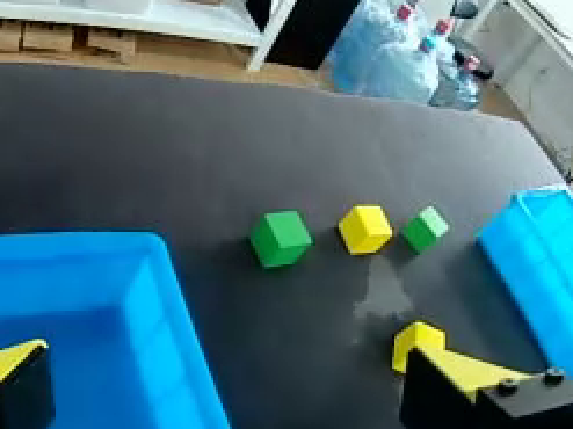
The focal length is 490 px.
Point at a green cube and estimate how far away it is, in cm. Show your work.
Position in the image: (279, 242)
Edges: (267, 213), (292, 263)
Apparent size = √((292 − 267)² + (263 − 213)²) = 56 px
Physical size ≈ 4.3 cm
Depth = focal length × physical size / apparent size = 490 × 4.3 / 56 = 37.6 cm
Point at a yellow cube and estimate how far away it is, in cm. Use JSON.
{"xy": [367, 230], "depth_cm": 39.0}
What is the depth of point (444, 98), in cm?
184.7
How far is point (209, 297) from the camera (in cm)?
32.5
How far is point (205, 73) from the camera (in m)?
1.798
